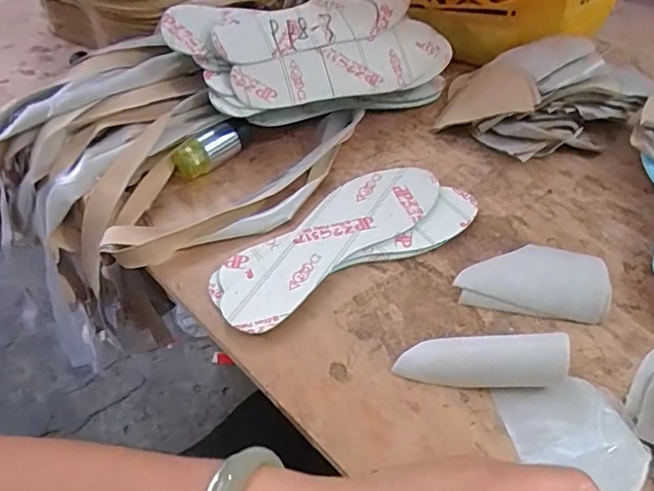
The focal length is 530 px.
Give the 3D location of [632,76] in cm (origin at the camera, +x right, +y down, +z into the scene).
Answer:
(30.7, -16.9, 53.0)

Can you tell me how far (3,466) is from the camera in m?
0.272

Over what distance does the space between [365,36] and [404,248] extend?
23.8 centimetres

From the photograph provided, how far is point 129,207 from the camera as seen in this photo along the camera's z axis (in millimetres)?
457

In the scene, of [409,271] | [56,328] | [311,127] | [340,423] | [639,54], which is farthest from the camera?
[56,328]

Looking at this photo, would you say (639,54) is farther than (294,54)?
Yes

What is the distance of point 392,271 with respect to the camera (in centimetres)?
42.5

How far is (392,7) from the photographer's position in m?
0.560

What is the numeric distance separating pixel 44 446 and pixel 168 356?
3.047 feet

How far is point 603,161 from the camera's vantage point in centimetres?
51.5

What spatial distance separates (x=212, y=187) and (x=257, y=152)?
2.37 inches

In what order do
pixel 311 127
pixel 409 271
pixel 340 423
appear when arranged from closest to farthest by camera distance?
pixel 340 423
pixel 409 271
pixel 311 127

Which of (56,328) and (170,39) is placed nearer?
(170,39)

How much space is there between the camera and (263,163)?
51.4 centimetres

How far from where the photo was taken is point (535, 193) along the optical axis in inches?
19.08

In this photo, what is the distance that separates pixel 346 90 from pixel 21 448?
1.293ft

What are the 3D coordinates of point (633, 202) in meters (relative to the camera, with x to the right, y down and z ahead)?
(0.280, -0.039, 0.481)

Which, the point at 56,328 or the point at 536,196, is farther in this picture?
the point at 56,328

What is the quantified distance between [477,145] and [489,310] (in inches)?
8.00

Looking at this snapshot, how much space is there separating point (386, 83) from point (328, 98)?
67 mm

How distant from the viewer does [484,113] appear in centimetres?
51.3

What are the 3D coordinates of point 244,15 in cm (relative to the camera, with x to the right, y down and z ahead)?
(-7.9, -22.1, 50.7)

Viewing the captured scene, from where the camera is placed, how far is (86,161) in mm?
471
